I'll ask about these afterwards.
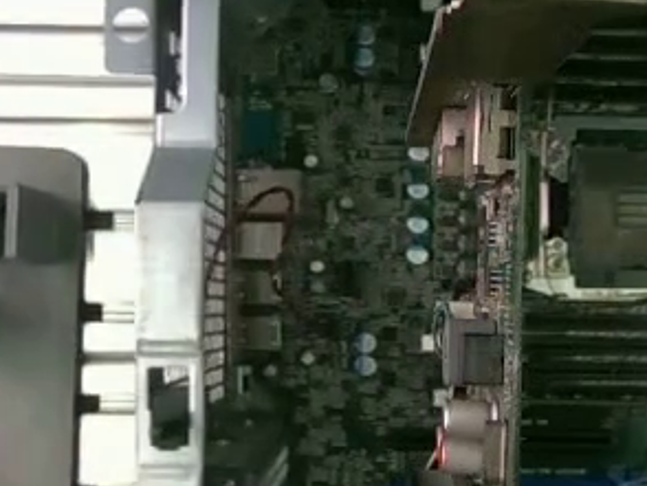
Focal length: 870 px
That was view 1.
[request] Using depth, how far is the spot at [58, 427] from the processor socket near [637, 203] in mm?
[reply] 261 mm.
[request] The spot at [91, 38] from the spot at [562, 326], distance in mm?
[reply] 235 mm.
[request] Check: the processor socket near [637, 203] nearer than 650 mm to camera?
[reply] Yep.
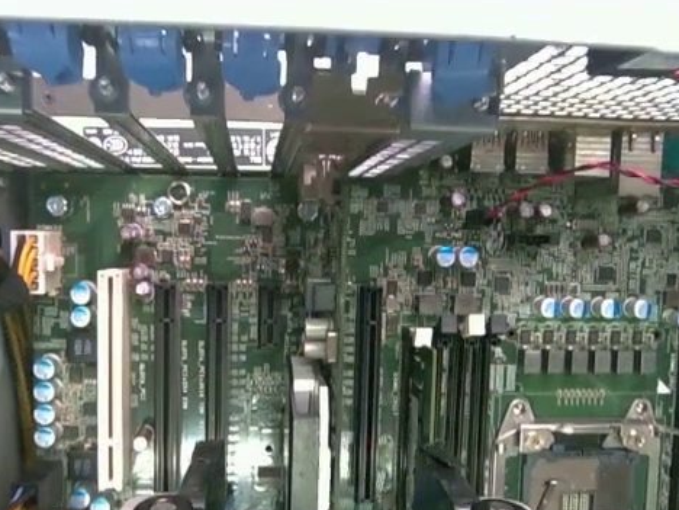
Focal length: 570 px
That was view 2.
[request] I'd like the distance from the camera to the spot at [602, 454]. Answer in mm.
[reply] 252 mm.
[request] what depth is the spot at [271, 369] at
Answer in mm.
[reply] 232 mm.
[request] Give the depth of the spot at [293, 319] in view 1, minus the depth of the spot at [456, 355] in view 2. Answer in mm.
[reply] 117 mm.
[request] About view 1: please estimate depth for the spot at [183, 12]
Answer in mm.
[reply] 231 mm.
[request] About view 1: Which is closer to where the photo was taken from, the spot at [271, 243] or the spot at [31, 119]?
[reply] The spot at [271, 243].
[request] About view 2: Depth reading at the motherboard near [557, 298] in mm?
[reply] 249 mm.
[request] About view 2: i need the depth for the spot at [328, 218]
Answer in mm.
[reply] 218 mm.
